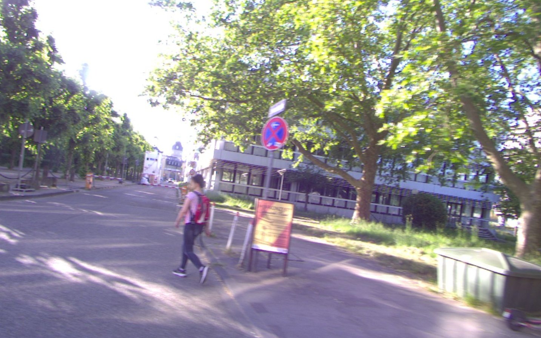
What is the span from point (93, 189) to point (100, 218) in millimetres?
15827

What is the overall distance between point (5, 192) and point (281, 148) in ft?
43.3

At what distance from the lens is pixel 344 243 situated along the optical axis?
12602mm

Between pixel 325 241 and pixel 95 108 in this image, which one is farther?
pixel 95 108

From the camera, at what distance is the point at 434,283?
7797 millimetres

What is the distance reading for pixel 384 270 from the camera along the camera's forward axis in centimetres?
872

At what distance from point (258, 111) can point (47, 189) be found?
1215 cm

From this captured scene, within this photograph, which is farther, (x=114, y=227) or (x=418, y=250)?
(x=418, y=250)

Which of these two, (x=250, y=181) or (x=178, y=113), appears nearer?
(x=178, y=113)

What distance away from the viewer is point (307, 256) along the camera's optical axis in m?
9.15

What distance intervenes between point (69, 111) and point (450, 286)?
2559cm

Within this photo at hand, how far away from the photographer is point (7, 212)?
10027 mm

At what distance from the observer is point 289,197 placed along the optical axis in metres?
36.3

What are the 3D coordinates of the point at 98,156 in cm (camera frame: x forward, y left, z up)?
(4510, 2114, 140)

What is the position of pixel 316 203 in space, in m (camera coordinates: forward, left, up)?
(37.19, -4.58, -3.39)

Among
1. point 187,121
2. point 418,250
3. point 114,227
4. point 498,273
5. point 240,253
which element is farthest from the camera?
point 187,121

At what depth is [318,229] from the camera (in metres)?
17.2

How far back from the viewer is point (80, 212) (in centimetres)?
1230

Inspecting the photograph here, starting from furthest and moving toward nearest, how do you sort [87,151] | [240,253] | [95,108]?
[87,151] > [95,108] > [240,253]

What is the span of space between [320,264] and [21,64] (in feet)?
57.7

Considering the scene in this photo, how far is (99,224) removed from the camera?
10.1 m

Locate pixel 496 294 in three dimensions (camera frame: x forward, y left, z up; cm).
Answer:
(589, -354, -189)

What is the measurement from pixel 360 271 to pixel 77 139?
30.6m
